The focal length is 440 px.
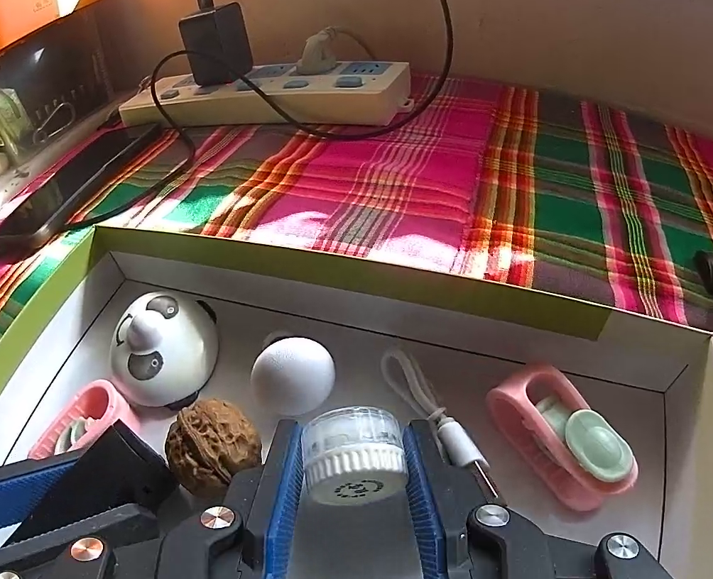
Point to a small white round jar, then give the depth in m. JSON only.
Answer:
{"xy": [356, 451], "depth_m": 0.101}

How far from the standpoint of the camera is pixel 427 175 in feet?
0.767

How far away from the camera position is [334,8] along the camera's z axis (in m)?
0.344

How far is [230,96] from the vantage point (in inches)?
11.82

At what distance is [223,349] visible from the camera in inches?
6.18

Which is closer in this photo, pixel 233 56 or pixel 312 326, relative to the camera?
pixel 312 326

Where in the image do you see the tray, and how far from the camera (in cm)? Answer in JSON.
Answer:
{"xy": [693, 416], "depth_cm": 9.9}

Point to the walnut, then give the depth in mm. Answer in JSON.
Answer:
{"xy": [210, 444], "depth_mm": 109}

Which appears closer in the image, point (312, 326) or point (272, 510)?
point (272, 510)

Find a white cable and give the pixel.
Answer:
[437,409]

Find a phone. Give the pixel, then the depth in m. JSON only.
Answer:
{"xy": [82, 196], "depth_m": 0.257}

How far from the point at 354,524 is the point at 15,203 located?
1.242 ft

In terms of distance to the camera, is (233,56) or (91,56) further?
(91,56)

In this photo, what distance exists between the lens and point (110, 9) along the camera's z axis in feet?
1.280

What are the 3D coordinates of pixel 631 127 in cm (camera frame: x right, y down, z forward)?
(21.6, -13.2, 27.8)

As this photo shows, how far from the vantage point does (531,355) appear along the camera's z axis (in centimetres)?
13.3

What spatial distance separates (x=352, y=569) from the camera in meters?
0.102

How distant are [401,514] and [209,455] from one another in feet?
0.186

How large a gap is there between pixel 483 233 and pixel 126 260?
0.164m

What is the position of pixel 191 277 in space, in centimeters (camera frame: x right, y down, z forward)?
(-6.7, -0.6, 16.9)

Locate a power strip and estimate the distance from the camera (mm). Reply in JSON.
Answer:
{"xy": [274, 93], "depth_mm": 289}

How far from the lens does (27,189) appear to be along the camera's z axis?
1.022ft
